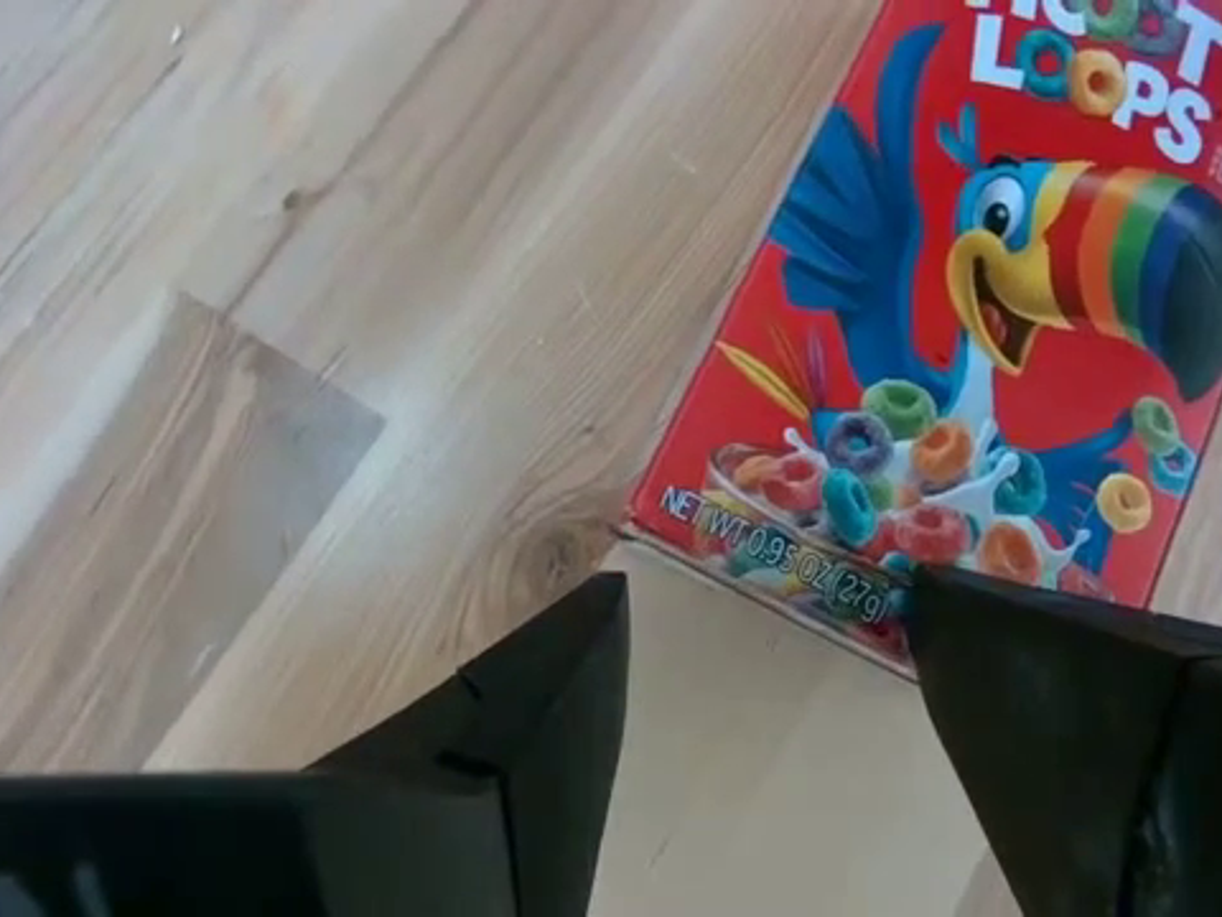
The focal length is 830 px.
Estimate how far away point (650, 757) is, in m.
0.134
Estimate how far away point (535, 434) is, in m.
0.133
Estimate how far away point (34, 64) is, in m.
0.125
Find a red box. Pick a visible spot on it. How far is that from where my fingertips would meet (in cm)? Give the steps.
Where the fingertips would meet: at (769, 609), depth ≈ 11.0 cm
Red box: at (948, 408), depth ≈ 11.6 cm
Forward = object depth - fingertip depth = 11.6 - 11.0 = 0.6 cm
Right of the fingertips ≈ 2.6 cm
Down from the fingertips ≈ -2.7 cm
Distance = √(forward² + right² + down²) = √(0.6² + 2.6² + (-2.7)²) = 3.8 cm
